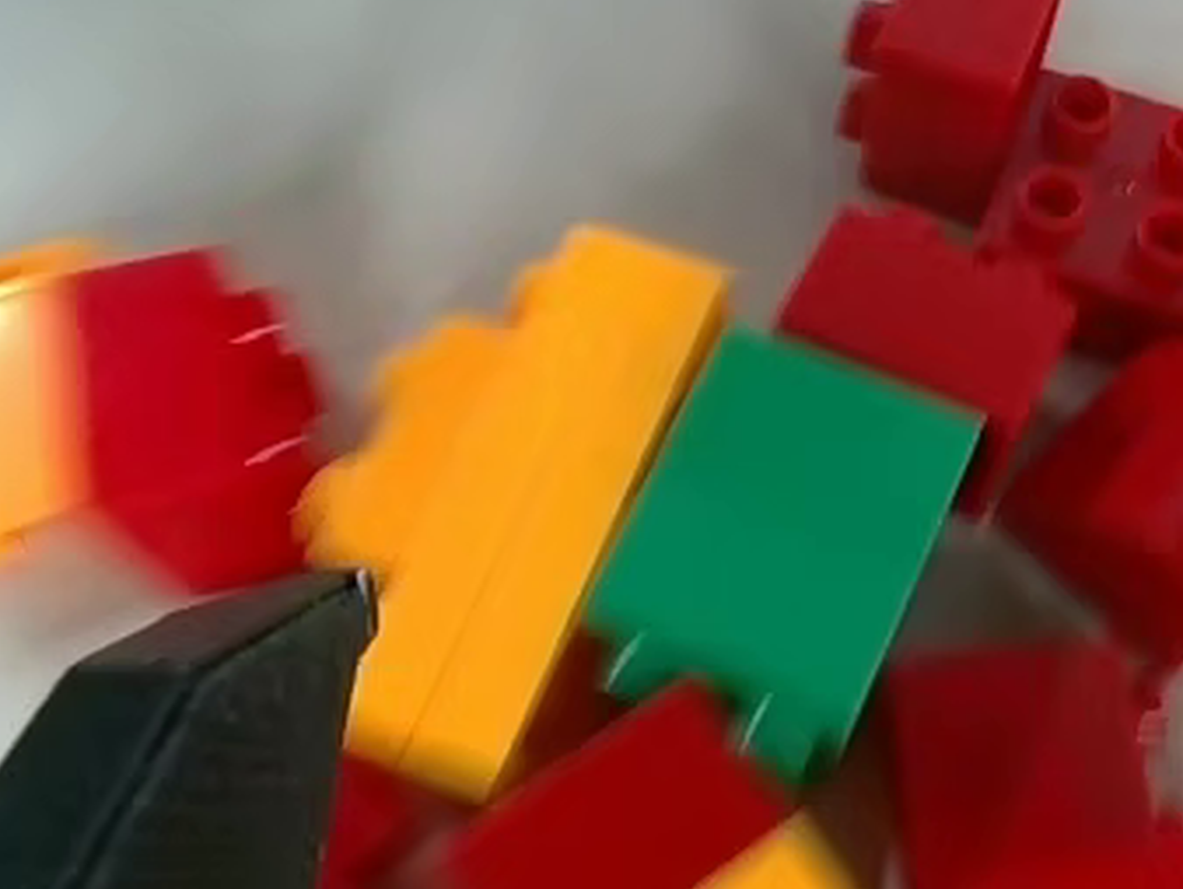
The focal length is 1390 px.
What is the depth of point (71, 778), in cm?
6.6
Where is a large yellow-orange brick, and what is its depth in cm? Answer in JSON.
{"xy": [519, 425], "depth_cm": 13.3}
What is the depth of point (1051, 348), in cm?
14.2
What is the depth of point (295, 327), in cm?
16.2
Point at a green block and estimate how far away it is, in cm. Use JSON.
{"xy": [761, 568], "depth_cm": 12.5}
